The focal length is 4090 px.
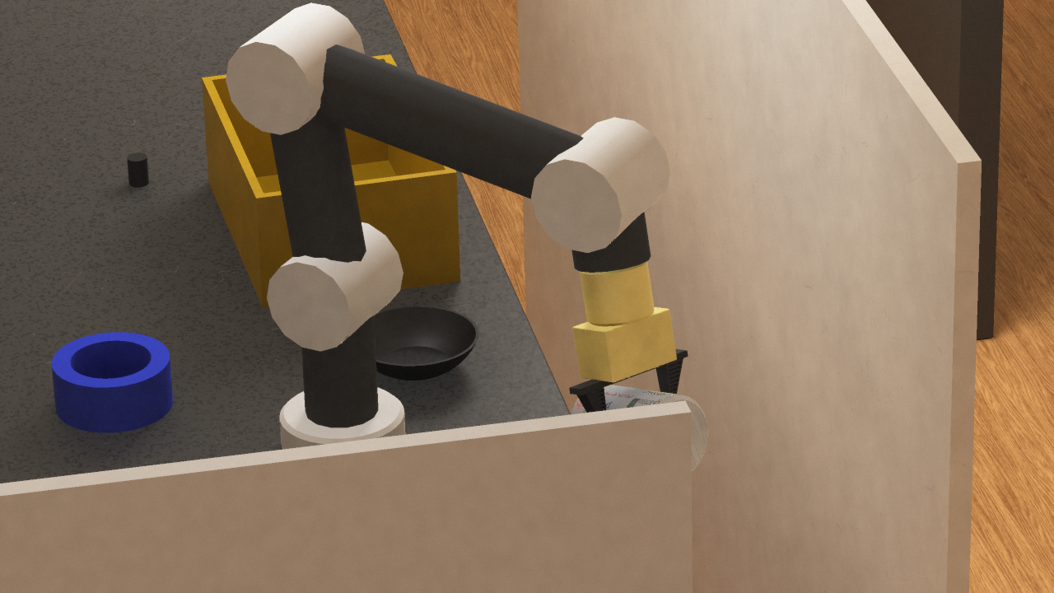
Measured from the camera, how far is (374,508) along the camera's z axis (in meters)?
3.313

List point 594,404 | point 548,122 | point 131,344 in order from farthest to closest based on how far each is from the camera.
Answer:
point 548,122, point 131,344, point 594,404

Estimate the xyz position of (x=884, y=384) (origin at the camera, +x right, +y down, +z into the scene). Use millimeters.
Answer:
(314, 77, 3587)

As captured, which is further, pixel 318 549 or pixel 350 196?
pixel 350 196

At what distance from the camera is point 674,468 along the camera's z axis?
335.4cm

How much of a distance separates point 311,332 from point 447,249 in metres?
0.396

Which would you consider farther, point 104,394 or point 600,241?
point 104,394

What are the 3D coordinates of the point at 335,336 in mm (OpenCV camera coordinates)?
(-172, 36, 3667)

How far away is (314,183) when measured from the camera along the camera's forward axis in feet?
11.906

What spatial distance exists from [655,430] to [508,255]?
2.641 meters

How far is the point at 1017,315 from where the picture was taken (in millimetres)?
5759

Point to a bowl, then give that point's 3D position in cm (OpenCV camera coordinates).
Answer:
(422, 341), at (-10.1, 4.3, 394.1)

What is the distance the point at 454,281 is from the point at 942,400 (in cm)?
78.8

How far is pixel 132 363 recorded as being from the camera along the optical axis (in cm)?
387.6

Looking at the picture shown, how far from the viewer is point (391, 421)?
12.278 ft

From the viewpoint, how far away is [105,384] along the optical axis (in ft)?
12.441

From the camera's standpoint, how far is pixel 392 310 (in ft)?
12.941

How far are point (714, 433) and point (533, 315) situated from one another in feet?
3.394
